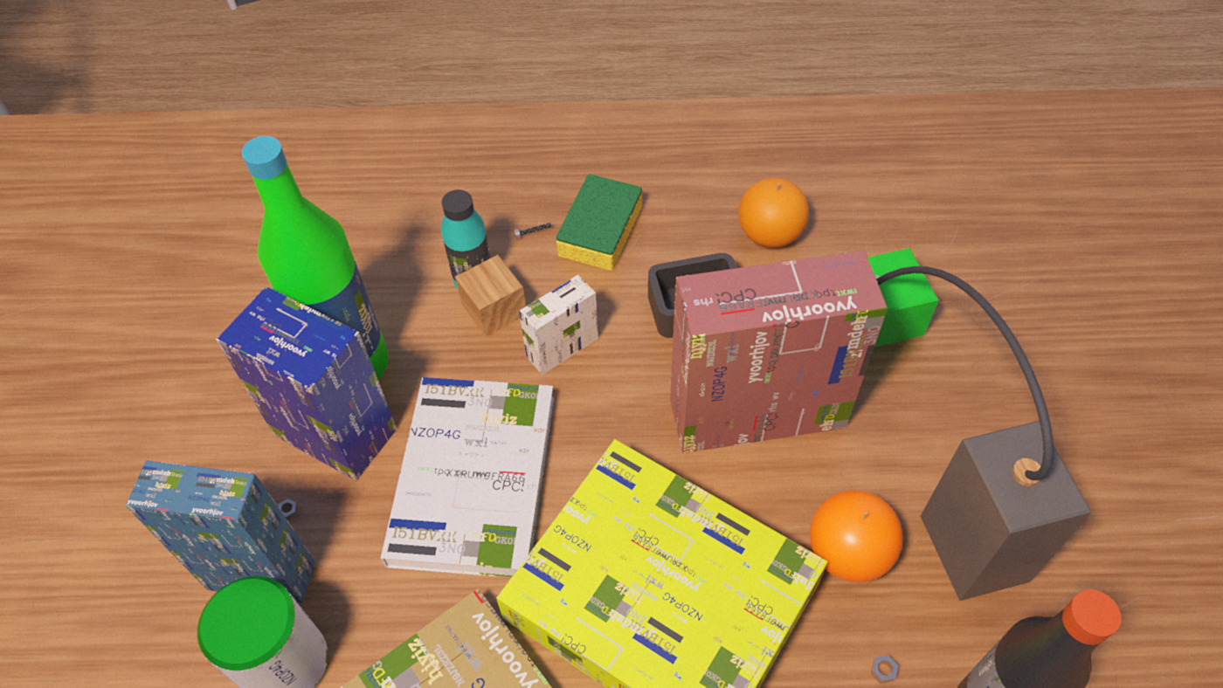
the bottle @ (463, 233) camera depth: 101 centimetres.
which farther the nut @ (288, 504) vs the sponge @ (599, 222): The sponge.
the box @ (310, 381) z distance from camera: 83 centimetres.
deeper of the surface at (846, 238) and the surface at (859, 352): The surface at (846, 238).
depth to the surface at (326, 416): 87 centimetres.
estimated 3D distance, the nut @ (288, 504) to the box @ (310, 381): 18 centimetres.
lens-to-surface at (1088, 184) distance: 116 centimetres.
